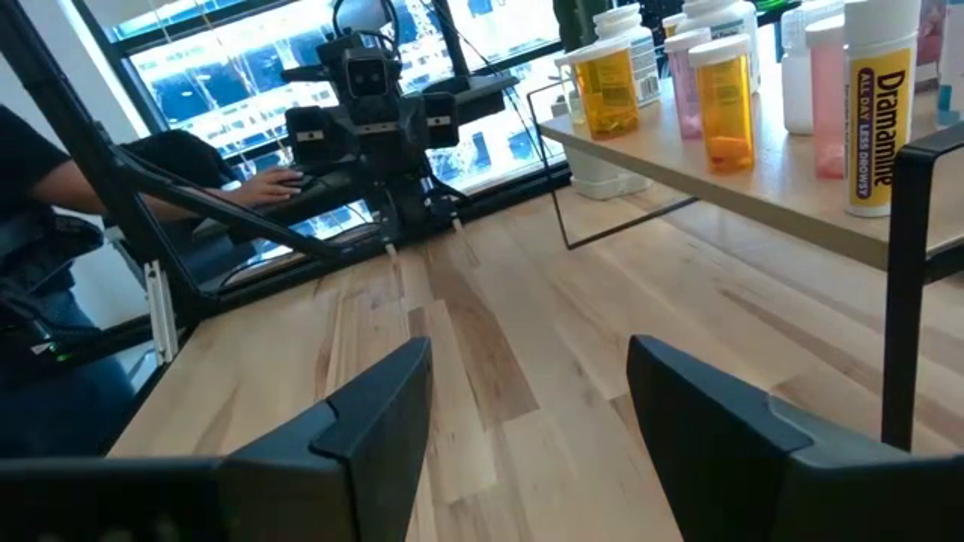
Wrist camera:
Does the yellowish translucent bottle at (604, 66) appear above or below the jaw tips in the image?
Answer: Above.
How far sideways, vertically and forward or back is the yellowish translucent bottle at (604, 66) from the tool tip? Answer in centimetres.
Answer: 6.9 cm to the right; 7.1 cm up; 28.1 cm forward.
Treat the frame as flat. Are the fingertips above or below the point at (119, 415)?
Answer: Above.
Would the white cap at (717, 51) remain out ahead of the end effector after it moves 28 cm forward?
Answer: No.
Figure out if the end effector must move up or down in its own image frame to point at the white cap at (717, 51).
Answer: Up.
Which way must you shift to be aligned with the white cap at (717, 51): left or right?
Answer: Right.
